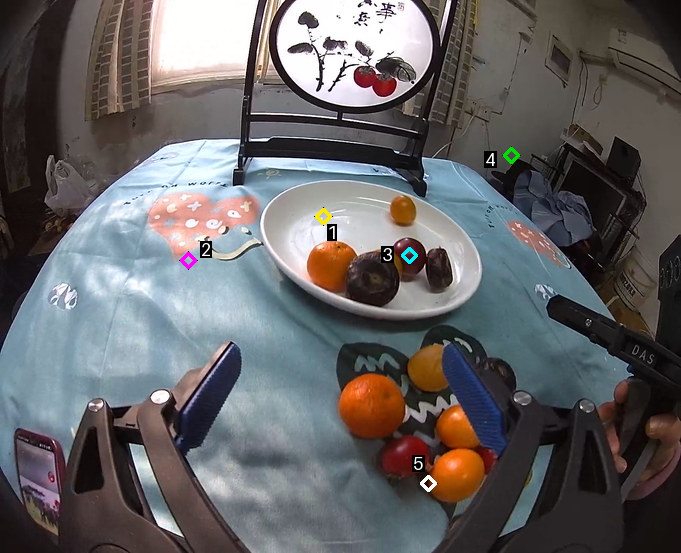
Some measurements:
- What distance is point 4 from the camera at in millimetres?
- approx. 1163 mm
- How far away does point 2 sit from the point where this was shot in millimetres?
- approx. 239 mm
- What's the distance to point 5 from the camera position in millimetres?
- approx. 118 mm
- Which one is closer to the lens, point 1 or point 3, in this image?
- point 3
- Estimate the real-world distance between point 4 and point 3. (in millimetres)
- approx. 1440 mm
